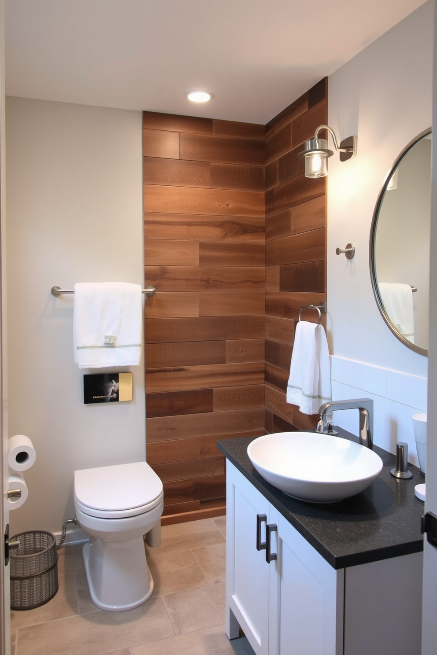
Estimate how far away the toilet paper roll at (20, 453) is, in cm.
215.0
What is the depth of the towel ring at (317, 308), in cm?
219.3
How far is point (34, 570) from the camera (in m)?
2.068
